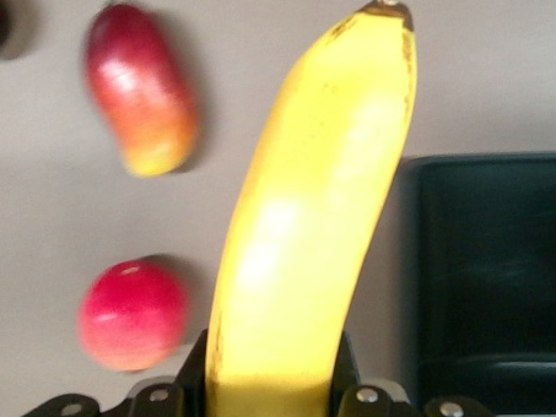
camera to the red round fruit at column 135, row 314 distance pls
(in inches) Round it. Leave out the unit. 13
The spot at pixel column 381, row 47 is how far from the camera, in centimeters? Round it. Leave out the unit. 11
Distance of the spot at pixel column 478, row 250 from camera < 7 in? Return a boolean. False
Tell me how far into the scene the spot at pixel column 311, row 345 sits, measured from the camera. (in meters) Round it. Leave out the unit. 0.12
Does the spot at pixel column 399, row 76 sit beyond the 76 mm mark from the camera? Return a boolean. True
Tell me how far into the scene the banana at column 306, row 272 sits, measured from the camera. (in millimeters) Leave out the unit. 118
